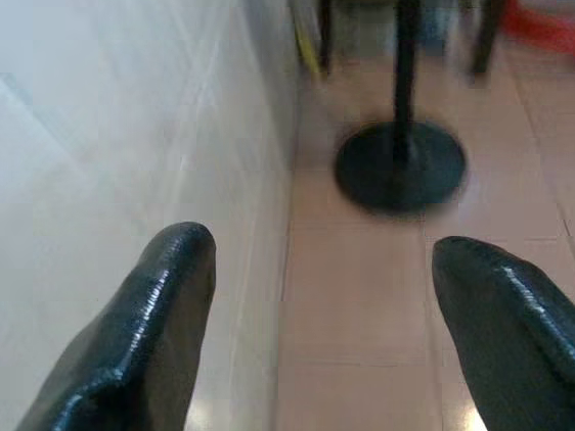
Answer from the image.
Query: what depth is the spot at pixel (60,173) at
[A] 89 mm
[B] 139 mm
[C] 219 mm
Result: [C]
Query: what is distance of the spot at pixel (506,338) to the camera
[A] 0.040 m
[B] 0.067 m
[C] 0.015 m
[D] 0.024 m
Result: [B]
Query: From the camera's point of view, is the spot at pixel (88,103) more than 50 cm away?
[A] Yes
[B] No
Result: [B]
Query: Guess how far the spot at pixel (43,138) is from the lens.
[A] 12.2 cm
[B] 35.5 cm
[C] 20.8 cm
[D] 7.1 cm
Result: [C]
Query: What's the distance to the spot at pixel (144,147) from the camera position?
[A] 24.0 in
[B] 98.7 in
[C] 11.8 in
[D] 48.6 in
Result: [C]
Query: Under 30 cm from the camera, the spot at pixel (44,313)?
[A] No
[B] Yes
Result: [B]
